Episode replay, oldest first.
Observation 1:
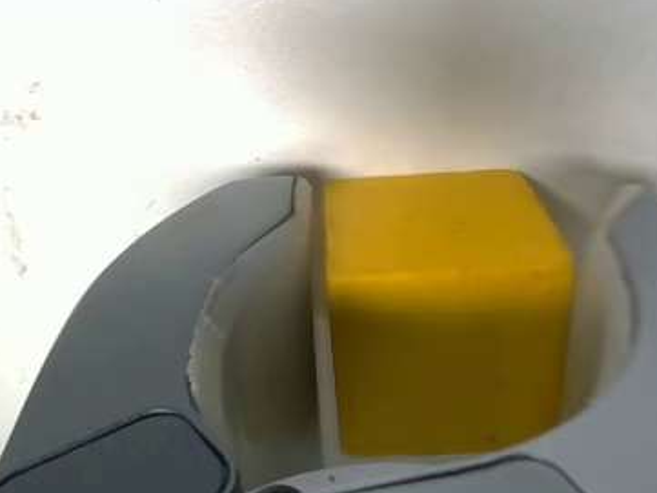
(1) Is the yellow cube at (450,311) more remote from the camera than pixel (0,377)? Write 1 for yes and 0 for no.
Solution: 0
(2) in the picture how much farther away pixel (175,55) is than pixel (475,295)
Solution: 0.027 metres
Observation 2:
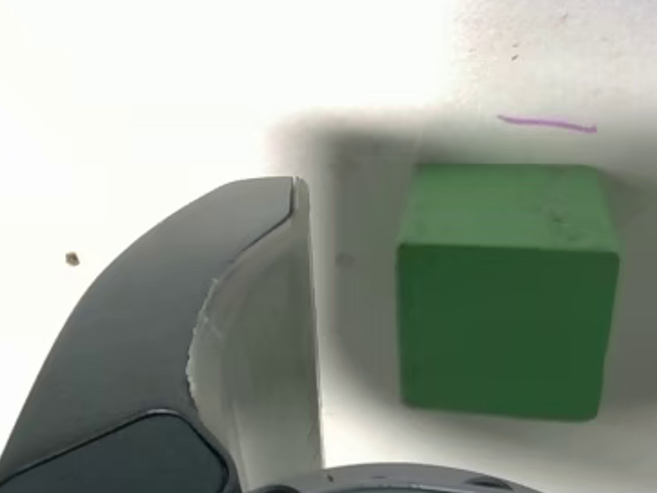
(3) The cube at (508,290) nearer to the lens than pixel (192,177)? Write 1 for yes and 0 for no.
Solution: 1
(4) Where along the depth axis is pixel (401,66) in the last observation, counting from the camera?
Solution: 0.159 metres
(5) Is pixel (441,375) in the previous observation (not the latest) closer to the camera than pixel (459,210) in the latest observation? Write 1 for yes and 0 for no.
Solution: 1
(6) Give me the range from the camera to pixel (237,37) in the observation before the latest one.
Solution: 0.136 metres
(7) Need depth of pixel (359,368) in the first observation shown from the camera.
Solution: 0.117 metres
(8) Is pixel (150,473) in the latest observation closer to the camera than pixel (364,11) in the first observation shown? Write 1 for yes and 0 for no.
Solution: 1
